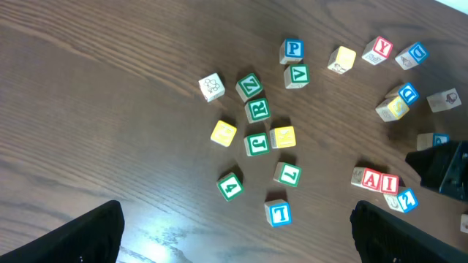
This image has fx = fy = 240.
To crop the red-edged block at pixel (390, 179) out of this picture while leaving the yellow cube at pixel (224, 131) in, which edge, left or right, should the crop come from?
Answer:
right
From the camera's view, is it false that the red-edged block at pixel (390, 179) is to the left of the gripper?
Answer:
yes
